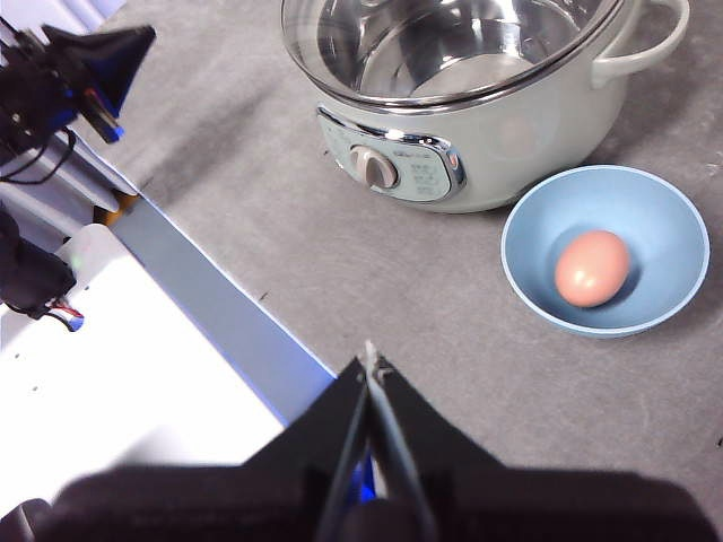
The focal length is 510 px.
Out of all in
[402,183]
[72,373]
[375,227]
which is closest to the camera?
[402,183]

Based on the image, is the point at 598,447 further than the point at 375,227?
No

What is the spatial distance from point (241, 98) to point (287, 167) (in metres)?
0.129

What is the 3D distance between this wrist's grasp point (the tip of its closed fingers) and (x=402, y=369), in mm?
258

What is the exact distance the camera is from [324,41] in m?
0.400

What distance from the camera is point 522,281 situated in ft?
1.159

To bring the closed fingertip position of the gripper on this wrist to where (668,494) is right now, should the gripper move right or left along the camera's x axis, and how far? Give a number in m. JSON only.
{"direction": "right", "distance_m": 0.033}

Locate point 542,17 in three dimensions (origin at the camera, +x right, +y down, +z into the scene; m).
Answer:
(0.140, -0.205, 0.416)

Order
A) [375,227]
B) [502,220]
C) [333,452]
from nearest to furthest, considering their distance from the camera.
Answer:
1. [333,452]
2. [502,220]
3. [375,227]

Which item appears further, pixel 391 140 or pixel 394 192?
pixel 394 192

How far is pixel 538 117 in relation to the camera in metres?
0.322

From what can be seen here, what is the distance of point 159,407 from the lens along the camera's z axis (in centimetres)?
44.2

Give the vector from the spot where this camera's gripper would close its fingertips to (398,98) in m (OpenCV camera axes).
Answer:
(0.017, -0.132, 0.183)

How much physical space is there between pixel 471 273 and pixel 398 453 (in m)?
0.325

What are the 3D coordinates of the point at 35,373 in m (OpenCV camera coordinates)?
(-0.327, 0.102, 0.500)

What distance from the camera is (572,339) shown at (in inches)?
14.14

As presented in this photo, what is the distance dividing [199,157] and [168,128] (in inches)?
2.91

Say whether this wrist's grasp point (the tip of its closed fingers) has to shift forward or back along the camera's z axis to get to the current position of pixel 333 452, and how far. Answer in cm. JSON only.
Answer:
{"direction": "back", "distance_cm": 5.1}

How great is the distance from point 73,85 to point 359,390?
39.6 cm

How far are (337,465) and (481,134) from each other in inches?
11.03

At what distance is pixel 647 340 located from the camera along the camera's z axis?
0.344m

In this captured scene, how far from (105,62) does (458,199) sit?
0.968ft

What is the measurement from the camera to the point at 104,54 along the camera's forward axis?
40.0cm

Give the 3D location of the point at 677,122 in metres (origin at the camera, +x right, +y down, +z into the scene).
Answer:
(0.245, -0.117, 0.409)

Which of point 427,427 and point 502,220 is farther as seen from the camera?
point 502,220

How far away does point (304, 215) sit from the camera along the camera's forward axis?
0.479m

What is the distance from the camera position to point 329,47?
399mm
